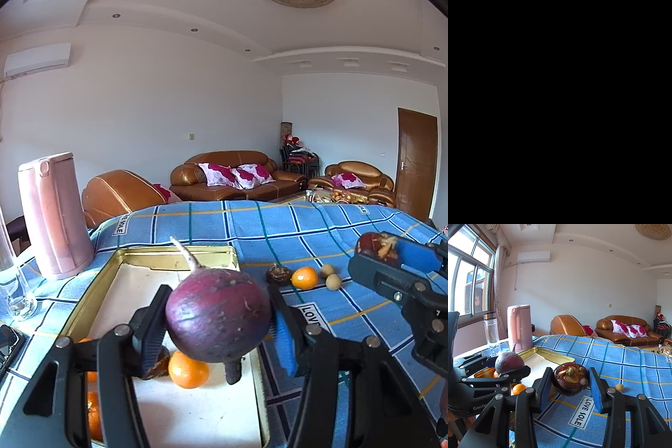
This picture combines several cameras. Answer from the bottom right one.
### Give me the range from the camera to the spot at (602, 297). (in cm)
around 258.6 centimeters

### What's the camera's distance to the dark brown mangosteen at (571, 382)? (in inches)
around 3.8 inches

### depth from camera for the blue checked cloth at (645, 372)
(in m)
around 0.277 meters

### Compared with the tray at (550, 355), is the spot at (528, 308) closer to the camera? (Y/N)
N

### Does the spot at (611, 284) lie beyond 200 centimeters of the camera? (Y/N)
Y

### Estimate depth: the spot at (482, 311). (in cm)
around 160.8 centimeters

